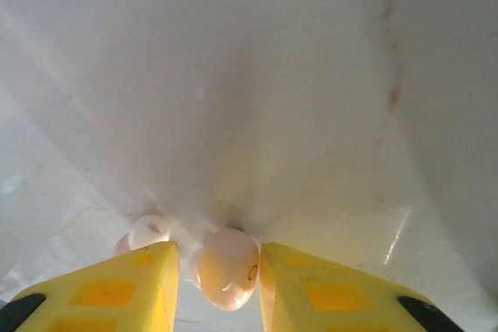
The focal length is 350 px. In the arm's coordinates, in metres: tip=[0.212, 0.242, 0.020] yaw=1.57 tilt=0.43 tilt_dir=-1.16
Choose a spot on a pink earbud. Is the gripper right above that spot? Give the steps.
Pink earbud: at (229, 268)
Going straight down, the gripper lands at: (219, 258)
Gap right in the picture: about 0.004 m
Gap up in the picture: about 0.004 m
Picture right, in the arm's axes = (cos(yaw), sin(yaw)) = (cos(1.57), sin(1.57)) = (0.001, 1.000)
Picture up, in the arm's axes = (-sin(yaw), cos(yaw)) = (-1.000, 0.001)
Move = gap right * picture right + gap up * picture up = 0.004 * (0.001, 1.000) + 0.004 * (-1.000, 0.001) = (-0.004, 0.004) m
Target = tip + move = (0.212, 0.242) + (-0.004, 0.004) = (0.208, 0.246) m
Distance to move = sqrt((-0.004)^2 + 0.004^2) = 0.006 m
Lined up (within 0.02 m)? 0.006 < 0.02, so yes
